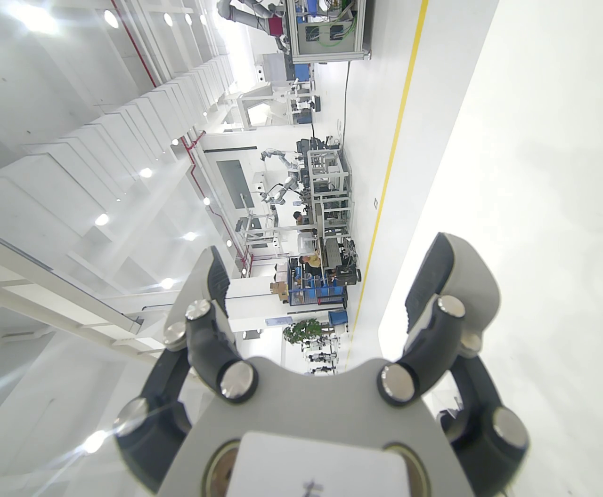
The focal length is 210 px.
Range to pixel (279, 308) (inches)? 216.0
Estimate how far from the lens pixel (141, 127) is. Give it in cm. 399.9
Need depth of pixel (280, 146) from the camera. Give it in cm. 625.7
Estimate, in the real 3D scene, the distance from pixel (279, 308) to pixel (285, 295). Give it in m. 0.422
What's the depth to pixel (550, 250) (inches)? 7.9
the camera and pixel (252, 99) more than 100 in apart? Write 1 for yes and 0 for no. 1
